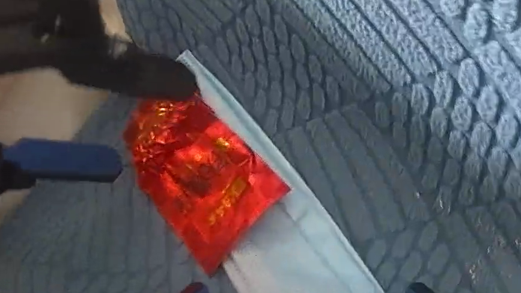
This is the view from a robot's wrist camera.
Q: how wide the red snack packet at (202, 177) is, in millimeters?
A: 50 millimeters
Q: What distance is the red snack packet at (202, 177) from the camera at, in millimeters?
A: 197 millimeters
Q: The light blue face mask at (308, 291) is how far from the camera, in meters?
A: 0.180 meters
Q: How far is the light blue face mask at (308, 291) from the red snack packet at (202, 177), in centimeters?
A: 6.9 centimeters
